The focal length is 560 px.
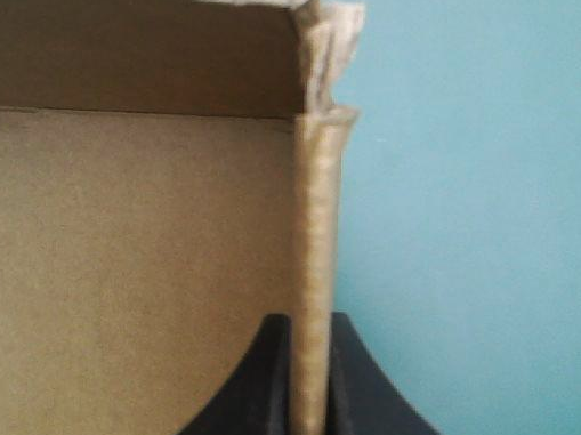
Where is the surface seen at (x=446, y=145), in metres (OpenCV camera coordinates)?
(0.070, -0.032, 0.252)

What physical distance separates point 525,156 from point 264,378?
7.90 inches

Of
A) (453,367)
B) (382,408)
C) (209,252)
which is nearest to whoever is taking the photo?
(382,408)

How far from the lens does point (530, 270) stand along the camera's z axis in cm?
24.5

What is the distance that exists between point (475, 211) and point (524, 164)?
0.031m

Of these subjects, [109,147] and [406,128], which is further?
[406,128]

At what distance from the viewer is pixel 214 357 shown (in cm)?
18.4

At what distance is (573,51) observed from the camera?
0.841 ft

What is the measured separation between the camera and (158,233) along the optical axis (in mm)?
182

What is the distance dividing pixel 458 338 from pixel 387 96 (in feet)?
0.364

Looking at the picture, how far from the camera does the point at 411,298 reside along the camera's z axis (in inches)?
9.62

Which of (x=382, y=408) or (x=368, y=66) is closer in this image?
(x=382, y=408)

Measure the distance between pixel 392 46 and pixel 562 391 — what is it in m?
0.167

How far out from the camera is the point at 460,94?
254mm

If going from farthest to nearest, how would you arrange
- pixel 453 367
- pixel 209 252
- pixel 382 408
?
pixel 453 367
pixel 209 252
pixel 382 408

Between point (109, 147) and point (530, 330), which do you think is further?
point (530, 330)

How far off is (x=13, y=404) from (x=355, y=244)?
14.1cm

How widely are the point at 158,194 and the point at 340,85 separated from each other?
112mm

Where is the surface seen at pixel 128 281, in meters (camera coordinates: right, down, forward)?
(-0.052, 0.021, 0.184)

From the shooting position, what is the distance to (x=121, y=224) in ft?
0.599

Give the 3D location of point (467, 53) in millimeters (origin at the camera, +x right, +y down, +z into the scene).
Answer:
(81, -75, 257)

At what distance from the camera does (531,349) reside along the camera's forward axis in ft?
0.793

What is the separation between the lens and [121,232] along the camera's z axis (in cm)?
18.3
